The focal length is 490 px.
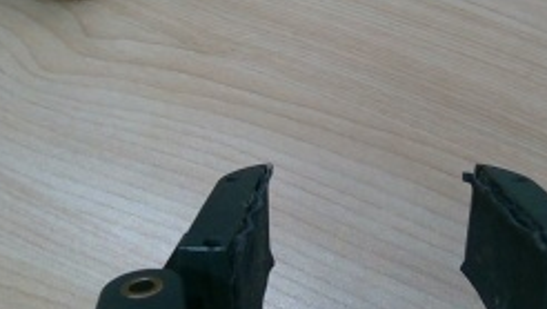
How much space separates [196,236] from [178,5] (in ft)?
0.605

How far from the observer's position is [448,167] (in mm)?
171

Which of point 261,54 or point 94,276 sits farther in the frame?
point 261,54

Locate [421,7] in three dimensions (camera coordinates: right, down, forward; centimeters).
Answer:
(7.0, -6.9, 22.2)

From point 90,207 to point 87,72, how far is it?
69 mm

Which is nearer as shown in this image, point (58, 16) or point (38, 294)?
point (38, 294)

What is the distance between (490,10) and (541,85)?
0.161 feet

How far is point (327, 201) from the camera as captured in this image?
16.9 centimetres

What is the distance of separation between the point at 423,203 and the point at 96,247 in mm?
113

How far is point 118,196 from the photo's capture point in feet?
0.594

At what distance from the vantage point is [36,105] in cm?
21.1

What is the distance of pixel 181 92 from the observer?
20.7 cm

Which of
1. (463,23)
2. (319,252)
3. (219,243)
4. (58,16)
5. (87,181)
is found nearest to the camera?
(219,243)

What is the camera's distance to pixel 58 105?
210 mm

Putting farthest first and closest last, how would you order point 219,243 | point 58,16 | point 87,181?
1. point 58,16
2. point 87,181
3. point 219,243

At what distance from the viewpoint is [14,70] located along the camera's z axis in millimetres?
225

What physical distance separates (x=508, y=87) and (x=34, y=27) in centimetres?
21.5

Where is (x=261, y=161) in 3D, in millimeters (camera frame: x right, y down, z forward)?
(-4, 3, 183)

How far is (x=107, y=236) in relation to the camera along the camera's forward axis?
0.565 ft

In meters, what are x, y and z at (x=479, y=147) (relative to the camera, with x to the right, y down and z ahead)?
(0.078, -0.003, 0.175)

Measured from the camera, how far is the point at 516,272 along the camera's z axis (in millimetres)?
77

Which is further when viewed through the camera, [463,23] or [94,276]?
[463,23]

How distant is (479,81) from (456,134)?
0.099 feet
